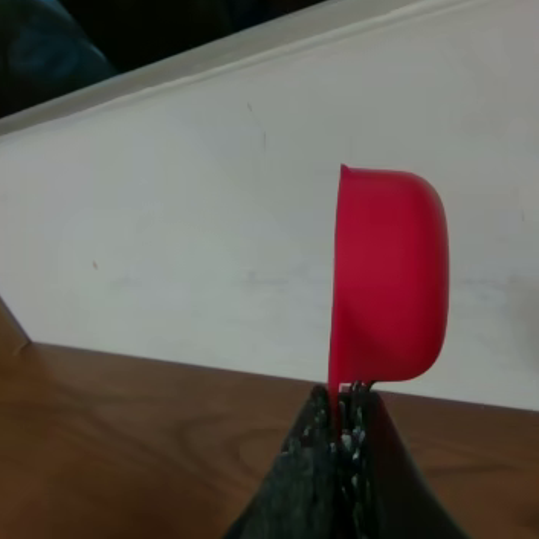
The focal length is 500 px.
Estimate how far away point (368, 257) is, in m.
0.094
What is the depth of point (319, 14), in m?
0.363
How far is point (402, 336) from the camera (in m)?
0.094
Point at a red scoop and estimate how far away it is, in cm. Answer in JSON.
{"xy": [390, 310], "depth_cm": 9.3}
